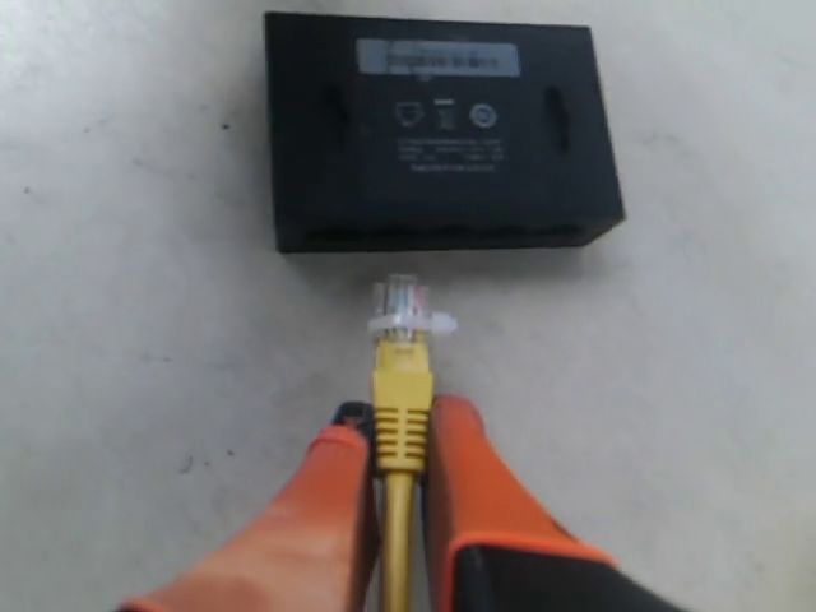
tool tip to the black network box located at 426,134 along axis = 46 millimeters
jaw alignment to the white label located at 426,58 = Right 6 millimeters / up 69 millimeters
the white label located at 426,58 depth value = 151 millimeters
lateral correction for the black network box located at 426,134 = Right 6 millimeters
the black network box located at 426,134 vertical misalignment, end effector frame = Up 52 millimeters
